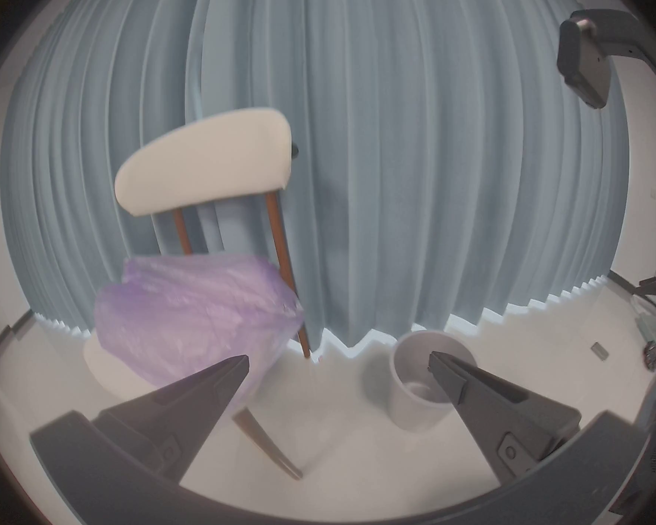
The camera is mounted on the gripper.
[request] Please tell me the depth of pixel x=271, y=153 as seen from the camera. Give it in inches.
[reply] 12.8
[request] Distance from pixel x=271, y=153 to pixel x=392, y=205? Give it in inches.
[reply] 13.8
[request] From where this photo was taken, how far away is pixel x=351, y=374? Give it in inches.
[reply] 24.9
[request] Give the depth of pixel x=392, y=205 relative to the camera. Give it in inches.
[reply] 20.5
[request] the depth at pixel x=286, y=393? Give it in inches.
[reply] 22.5
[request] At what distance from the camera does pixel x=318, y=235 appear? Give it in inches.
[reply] 22.0
